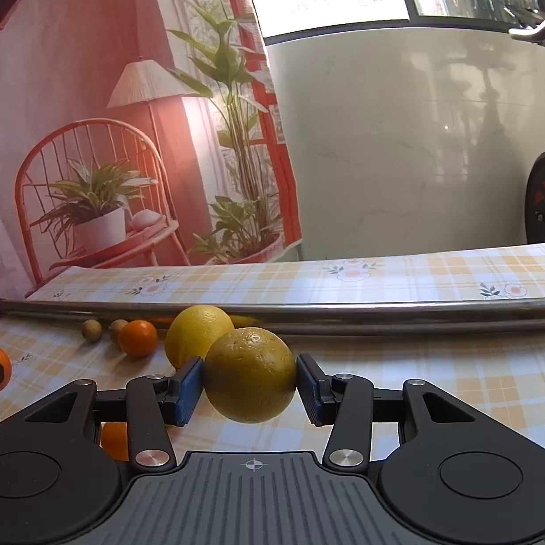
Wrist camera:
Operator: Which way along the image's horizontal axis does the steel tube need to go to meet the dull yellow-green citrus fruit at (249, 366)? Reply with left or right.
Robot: left
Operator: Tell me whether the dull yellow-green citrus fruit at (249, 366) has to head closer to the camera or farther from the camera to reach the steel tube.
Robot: farther
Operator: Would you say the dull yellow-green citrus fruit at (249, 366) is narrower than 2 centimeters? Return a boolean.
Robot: false
